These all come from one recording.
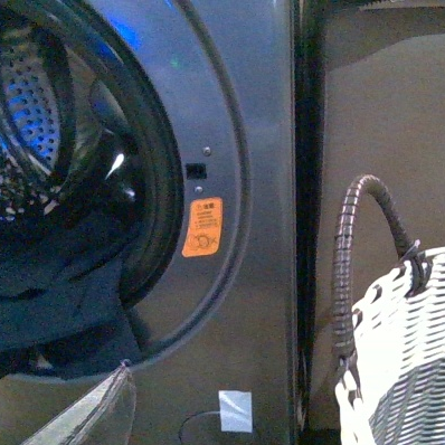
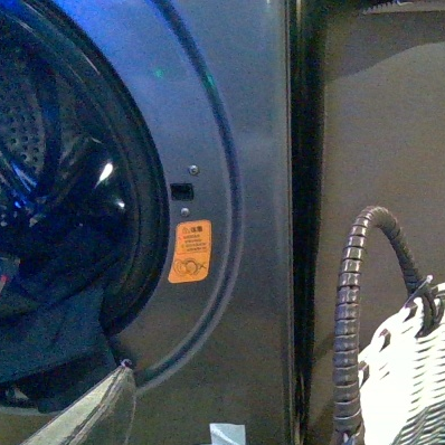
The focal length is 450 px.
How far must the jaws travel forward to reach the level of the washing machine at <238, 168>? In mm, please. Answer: Around 268 millimetres
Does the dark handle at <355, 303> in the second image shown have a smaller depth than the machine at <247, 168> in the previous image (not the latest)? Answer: Yes
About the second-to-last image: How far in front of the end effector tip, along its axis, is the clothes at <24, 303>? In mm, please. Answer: Around 300 millimetres
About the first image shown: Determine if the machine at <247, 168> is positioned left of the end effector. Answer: Yes
